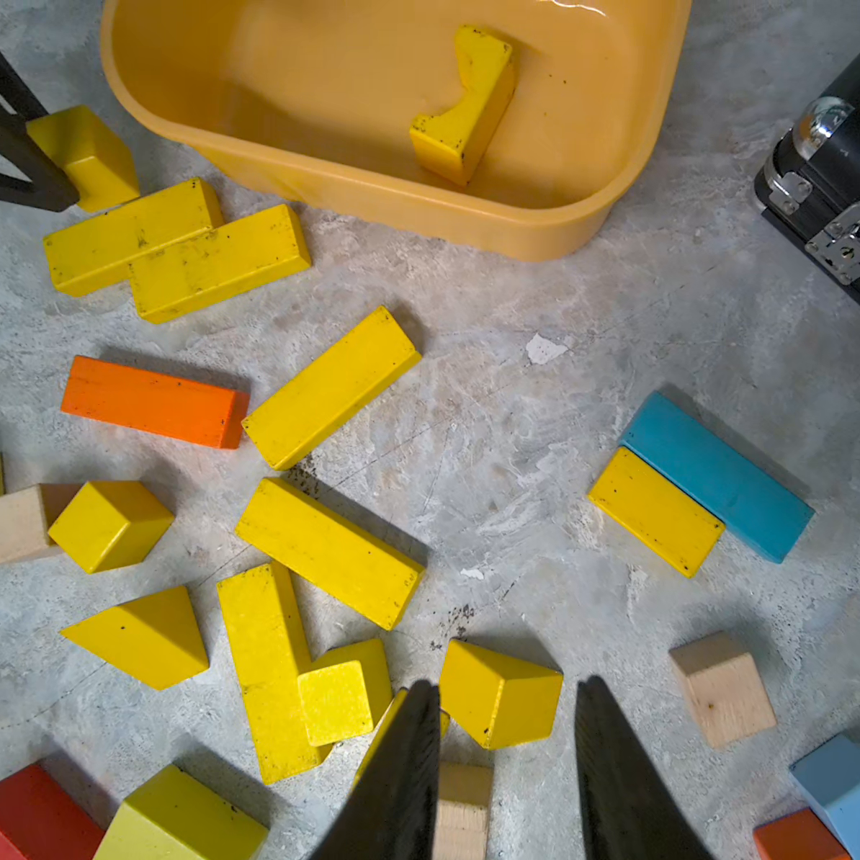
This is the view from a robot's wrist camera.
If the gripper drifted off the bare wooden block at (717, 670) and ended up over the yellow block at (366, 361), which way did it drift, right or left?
Left
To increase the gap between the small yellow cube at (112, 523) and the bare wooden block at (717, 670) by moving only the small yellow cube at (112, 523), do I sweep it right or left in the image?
Left
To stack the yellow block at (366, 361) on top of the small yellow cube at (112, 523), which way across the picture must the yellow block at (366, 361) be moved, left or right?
Left
